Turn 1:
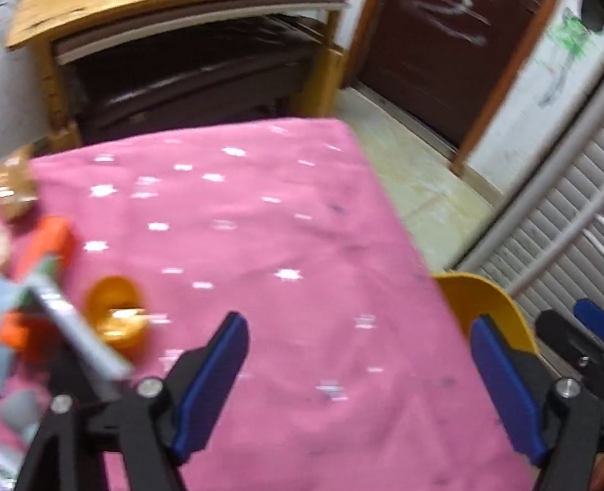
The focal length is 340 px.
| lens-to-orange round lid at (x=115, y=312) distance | 18.4 centimetres |
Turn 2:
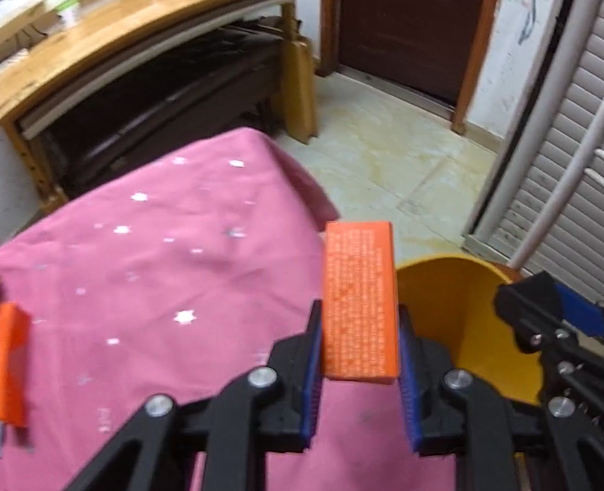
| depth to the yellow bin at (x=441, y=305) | 40.1 centimetres |
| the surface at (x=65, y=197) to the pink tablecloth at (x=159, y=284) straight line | 77.6 centimetres |
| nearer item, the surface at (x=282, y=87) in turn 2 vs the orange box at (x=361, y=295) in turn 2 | the orange box at (x=361, y=295) in turn 2 |
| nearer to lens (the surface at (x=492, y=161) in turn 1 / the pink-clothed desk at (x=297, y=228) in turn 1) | the pink-clothed desk at (x=297, y=228) in turn 1 |
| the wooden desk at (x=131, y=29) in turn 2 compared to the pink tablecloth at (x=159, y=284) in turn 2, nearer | the pink tablecloth |
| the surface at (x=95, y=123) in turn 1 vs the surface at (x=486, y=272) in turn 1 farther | the surface at (x=486, y=272) in turn 1 |
